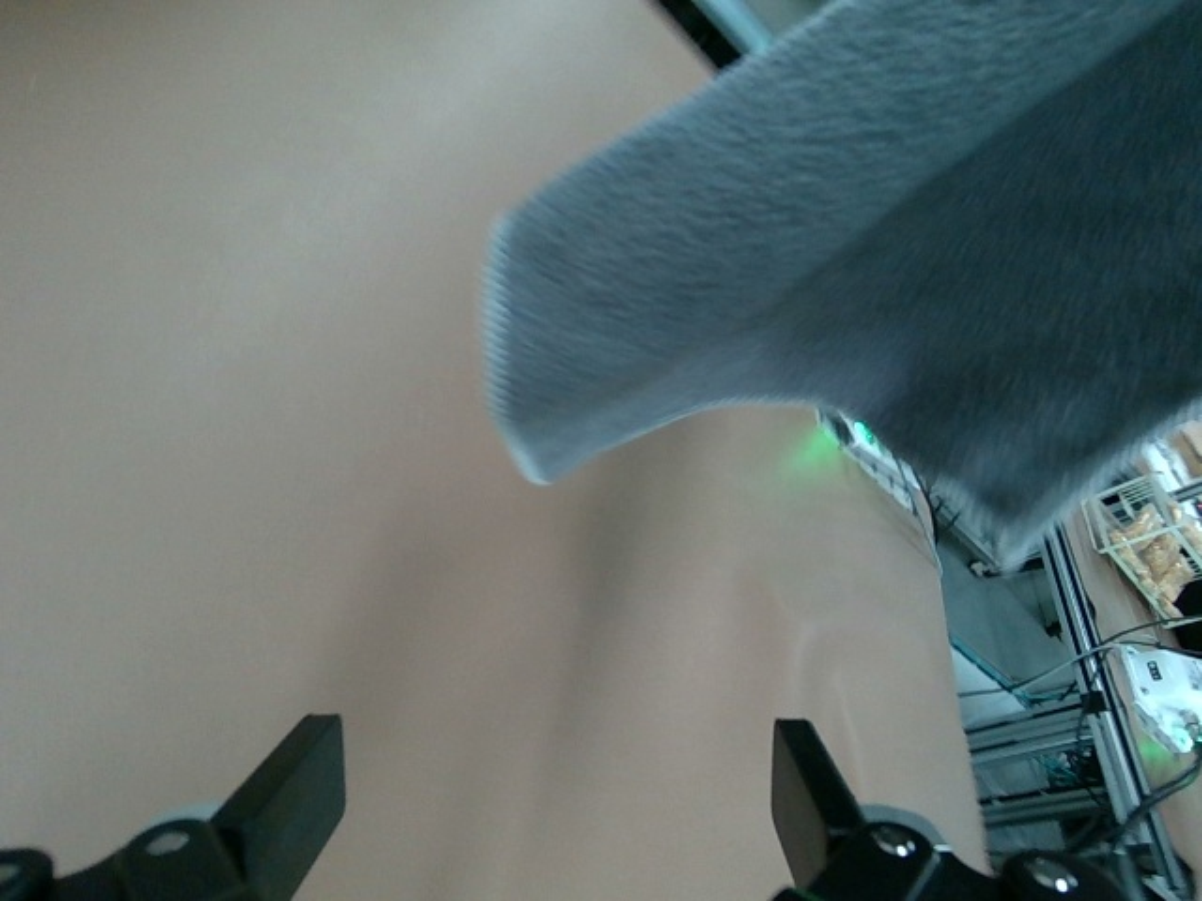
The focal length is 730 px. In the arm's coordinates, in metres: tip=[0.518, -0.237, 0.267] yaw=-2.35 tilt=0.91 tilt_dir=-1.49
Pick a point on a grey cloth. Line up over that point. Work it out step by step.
Grey cloth: at (921, 220)
Going straight down, the gripper lands at: (223, 827)
Gap right in the image ≈ 0.033 m
Gap up in the image ≈ 0.104 m
Image right, in the arm's axes = (cos(yaw), sin(yaw)) = (cos(-2.35), sin(-2.35)) = (-0.703, -0.711)
Image up, in the arm's axes = (-sin(yaw), cos(yaw)) = (0.711, -0.703)
Move = gap right · image right + gap up · image up = 0.033 · (-0.703, -0.711) + 0.104 · (0.711, -0.703) = (0.051, -0.097) m
Target = tip + move = (0.518, -0.237) + (0.051, -0.097) = (0.569, -0.334) m
Length of the move = √(0.051² + (-0.097)²) = 0.110 m
Already lined up (within 0.02 m)? 0.110 ≥ 0.02, so no
